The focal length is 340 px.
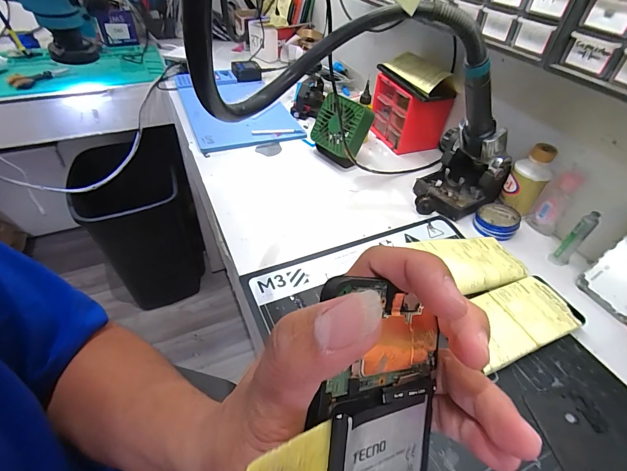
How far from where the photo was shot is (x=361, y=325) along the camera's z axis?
10.2cm

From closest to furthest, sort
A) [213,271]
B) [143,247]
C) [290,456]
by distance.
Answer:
[290,456] < [143,247] < [213,271]

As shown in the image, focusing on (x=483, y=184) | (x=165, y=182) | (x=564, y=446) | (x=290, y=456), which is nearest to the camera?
(x=290, y=456)

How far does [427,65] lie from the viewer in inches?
24.09

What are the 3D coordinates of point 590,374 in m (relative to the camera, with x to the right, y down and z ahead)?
(0.298, 0.150, 0.364)

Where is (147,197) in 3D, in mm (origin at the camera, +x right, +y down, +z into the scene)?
(-532, -123, 1077)

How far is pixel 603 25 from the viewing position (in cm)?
31.7

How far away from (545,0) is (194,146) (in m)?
0.57

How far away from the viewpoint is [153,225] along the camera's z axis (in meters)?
1.15

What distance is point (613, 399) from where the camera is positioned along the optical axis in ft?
1.14

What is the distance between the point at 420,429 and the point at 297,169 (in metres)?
0.55

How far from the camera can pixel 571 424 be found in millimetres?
327

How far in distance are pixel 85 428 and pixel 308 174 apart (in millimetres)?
506

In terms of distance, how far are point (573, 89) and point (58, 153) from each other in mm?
1476

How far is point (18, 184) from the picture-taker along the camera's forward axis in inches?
32.58

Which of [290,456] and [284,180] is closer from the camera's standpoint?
[290,456]

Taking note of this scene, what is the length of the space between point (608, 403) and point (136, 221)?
3.828 ft

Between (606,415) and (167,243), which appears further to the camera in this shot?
(167,243)

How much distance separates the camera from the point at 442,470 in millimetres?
296

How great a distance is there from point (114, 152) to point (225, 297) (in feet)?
2.10

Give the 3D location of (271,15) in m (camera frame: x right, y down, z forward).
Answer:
(-0.124, -0.643, 0.985)

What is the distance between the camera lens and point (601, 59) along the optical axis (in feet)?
1.08

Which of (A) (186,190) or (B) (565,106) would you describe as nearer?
(B) (565,106)
